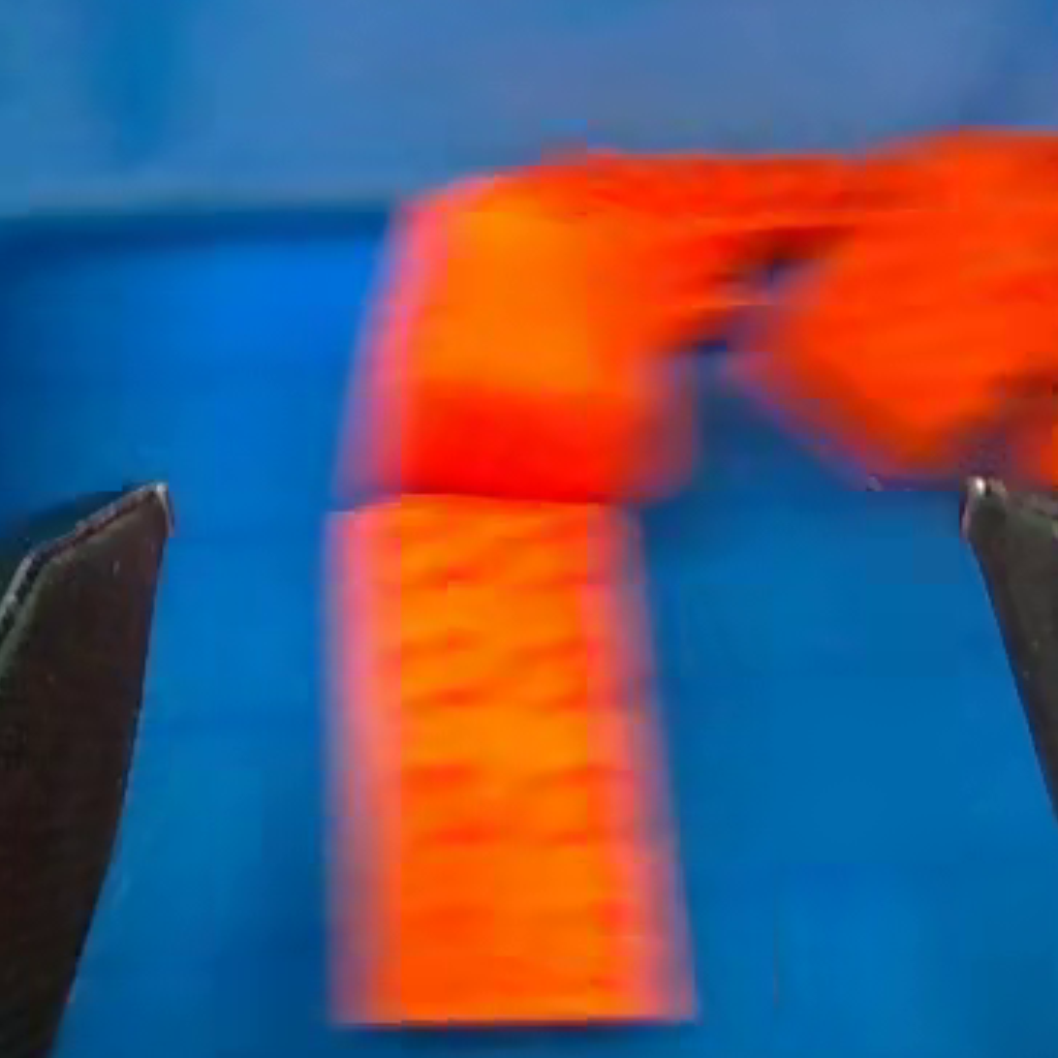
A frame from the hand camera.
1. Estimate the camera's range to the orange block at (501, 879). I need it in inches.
5.1in
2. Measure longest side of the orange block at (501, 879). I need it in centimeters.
6.2cm
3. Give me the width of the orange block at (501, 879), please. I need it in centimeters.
4.2cm
